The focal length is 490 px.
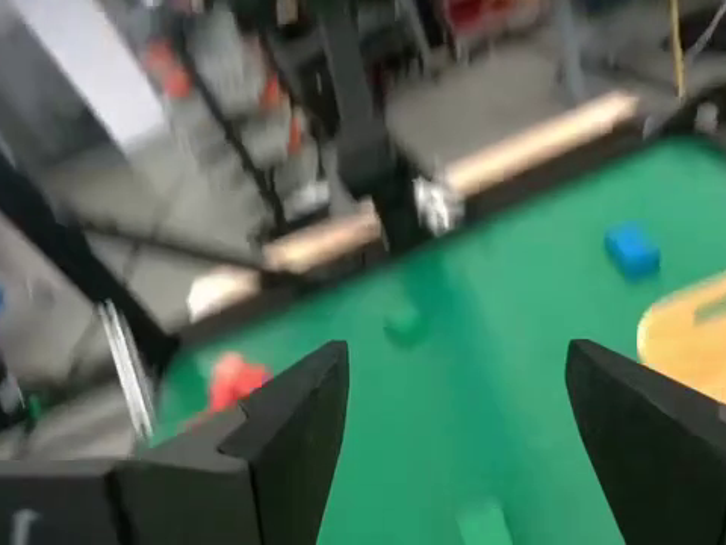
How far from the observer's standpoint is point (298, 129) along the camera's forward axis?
265.2 centimetres

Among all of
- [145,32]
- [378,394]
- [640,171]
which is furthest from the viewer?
[145,32]

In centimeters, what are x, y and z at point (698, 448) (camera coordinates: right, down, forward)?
(4.5, 2.3, 6.0)

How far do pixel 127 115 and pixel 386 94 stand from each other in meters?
2.27

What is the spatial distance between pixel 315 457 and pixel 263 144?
104.48 inches

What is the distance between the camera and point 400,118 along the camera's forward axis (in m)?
3.46

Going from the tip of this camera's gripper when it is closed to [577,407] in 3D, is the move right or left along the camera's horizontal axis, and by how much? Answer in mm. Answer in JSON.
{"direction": "right", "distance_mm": 23}

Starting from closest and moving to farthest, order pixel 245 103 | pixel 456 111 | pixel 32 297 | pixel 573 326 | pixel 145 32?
pixel 573 326 → pixel 145 32 → pixel 245 103 → pixel 456 111 → pixel 32 297

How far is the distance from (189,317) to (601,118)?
63.9 centimetres

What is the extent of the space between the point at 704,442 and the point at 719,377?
1.085ft

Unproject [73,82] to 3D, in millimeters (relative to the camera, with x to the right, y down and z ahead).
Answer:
(-2388, -1579, 4286)

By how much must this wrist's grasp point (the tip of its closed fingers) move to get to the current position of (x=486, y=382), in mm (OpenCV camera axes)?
(86, 75, 305)

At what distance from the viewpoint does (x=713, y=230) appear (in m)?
0.43

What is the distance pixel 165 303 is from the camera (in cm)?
269.5

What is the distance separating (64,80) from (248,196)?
2770 mm

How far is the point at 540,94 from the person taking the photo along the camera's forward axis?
2.83 metres

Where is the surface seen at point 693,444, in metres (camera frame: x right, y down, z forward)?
(0.045, 0.023, 0.061)

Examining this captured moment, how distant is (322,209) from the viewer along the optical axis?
8.678 ft

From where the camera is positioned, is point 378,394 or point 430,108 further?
point 430,108

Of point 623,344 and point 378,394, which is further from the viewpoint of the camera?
point 378,394

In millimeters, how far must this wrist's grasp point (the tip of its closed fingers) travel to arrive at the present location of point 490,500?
274

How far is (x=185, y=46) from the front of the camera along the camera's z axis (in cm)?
227.3

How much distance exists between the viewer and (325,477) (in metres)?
0.09

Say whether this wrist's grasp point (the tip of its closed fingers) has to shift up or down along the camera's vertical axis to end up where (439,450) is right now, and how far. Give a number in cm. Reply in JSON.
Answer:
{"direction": "down", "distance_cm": 12.2}

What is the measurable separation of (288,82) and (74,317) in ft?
6.12

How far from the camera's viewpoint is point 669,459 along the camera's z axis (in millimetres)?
67

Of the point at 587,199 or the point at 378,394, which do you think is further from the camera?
the point at 587,199
